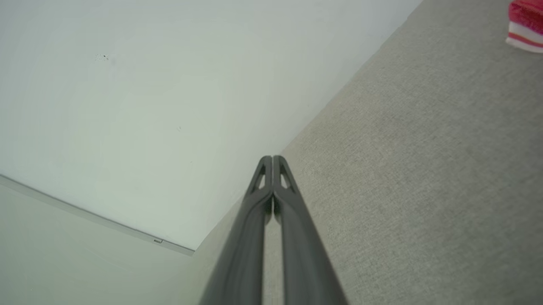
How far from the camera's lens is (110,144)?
702 mm

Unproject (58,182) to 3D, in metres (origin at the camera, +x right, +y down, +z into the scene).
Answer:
(-0.846, 0.130, 0.793)

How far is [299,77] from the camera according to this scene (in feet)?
1.896

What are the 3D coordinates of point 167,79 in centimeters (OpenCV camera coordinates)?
(-29.0, -20.2, 58.4)

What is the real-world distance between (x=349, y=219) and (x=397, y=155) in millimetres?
81

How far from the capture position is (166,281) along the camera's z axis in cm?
94.9

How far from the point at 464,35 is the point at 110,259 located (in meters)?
1.279

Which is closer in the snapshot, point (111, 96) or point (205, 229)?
point (111, 96)

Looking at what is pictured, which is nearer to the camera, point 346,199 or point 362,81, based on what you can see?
point 346,199

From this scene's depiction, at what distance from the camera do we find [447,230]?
14.2 centimetres

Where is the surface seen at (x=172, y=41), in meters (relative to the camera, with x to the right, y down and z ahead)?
(-0.254, -0.282, 0.534)

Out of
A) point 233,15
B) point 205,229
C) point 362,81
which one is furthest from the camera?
point 205,229

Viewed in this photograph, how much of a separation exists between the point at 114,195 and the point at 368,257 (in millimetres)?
978

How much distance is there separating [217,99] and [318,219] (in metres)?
0.482

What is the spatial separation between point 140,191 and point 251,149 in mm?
496

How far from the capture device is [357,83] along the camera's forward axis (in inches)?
13.81

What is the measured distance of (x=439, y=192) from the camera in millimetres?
158

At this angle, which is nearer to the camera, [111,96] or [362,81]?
[362,81]

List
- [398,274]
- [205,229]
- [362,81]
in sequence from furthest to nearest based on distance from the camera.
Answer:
1. [205,229]
2. [362,81]
3. [398,274]

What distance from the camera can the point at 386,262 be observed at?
164mm

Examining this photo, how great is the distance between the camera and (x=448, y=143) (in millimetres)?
171

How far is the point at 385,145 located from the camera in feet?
0.737

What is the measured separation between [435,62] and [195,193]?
810mm
